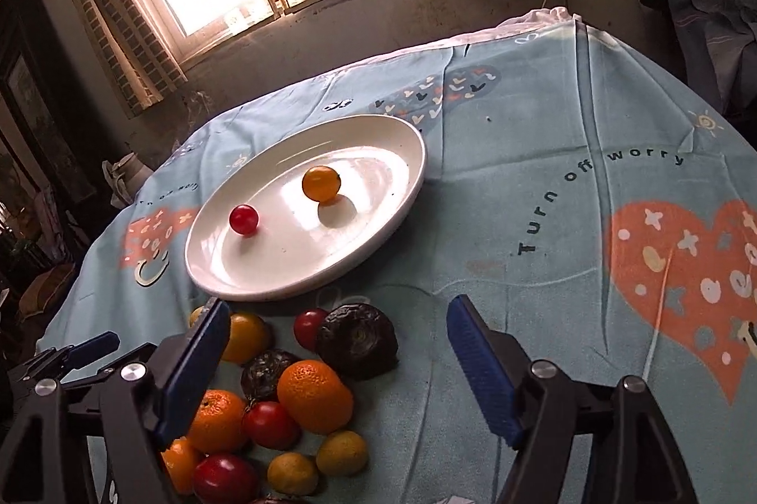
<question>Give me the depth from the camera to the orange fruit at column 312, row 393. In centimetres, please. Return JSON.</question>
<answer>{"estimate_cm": 15.9}</answer>
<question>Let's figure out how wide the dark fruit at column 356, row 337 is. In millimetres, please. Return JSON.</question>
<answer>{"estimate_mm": 46}</answer>
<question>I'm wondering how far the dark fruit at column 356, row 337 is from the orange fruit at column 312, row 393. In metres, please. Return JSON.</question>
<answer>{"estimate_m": 0.042}</answer>
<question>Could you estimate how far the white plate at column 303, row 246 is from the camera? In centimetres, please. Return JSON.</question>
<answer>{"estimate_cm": 29.8}</answer>
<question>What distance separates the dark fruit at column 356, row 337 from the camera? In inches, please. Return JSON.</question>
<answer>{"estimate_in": 7.3}</answer>
